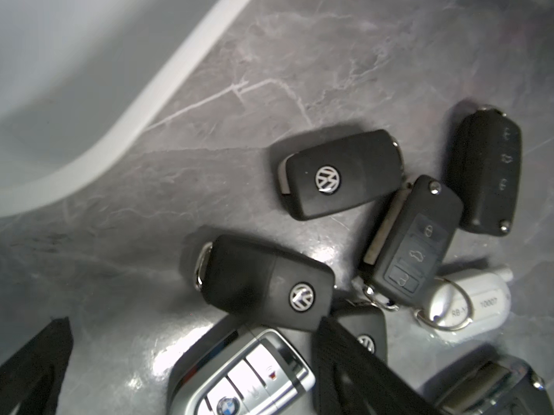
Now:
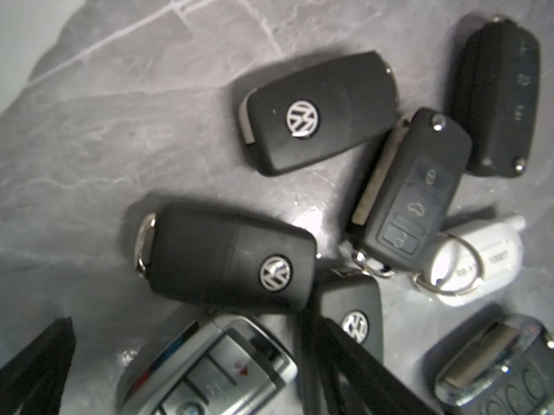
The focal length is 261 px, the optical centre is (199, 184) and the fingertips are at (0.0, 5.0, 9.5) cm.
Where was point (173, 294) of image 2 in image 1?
[222, 306]
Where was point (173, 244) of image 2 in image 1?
[225, 267]
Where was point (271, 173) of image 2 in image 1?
[301, 218]
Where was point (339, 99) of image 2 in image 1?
[356, 166]
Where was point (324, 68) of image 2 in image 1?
[344, 142]
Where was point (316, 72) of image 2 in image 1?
[338, 145]
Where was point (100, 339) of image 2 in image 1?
[159, 337]
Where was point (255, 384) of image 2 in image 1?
[280, 387]
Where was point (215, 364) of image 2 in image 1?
[250, 366]
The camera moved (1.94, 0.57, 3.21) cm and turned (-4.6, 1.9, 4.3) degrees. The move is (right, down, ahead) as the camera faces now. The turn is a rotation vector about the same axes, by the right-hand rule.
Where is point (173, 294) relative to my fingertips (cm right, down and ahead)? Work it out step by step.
Match in image 1: (222, 306)
Lens distortion: small
Corrected for the turn = (222, 306) rotated by (4.6, -1.9, -4.3) degrees = (221, 279)
Shift in x = 221 − 173 = 48 px
Pixels from centre = 221 − 199 = 22 px
Depth = (focal length × move right − pixels from centre × move ahead) ÷ shift = (261 × 1.94 − 22 × 3.21) ÷ 48 = (506.34 − 70.62) ÷ 48 = 435.72 ÷ 48 = 9.1 cm
Right of the camera ≈ -0.9 cm
Down from the camera ≈ 3.6 cm
From the fingertips = (right, down, depth) − fingertips = (-0.9, 3.6, 9.1) − (0.0, 5.0, 9.5) = (-0.9, -1.4, -0.4) cm
Is that point where the fingertips would close? maybe
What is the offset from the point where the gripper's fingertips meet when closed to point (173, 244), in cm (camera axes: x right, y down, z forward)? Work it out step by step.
Match in image 1: (225, 267)
Lens distortion: small
Corrected for the turn = (225, 267) rotated by (4.6, -1.9, -4.3) degrees = (221, 242)
Shift in x = 221 − 173 = 48 px
Pixels from centre = 221 − 199 = 22 px
Depth = (focal length × move right − pixels from centre × move ahead) ÷ shift = (261 × 1.94 − 22 × 3.21) ÷ 48 = (506.34 − 70.62) ÷ 48 = 435.72 ÷ 48 = 9.1 cm
Right of the camera = (x − centre x) × depth ÷ focal length = (173 − 199) × 9.1 ÷ 261 = -0.9 cm
Down from the camera = (y − centre y) × depth ÷ focal length = (244 − 184) × 9.1 ÷ 261 = 2.1 cm
From the fingertips = (right, down, depth) − fingertips = (-0.9, 2.1, 9.1) − (0.0, 5.0, 9.5) = (-0.9, -2.9, -0.4) cm
Is that point where the fingertips would close? no
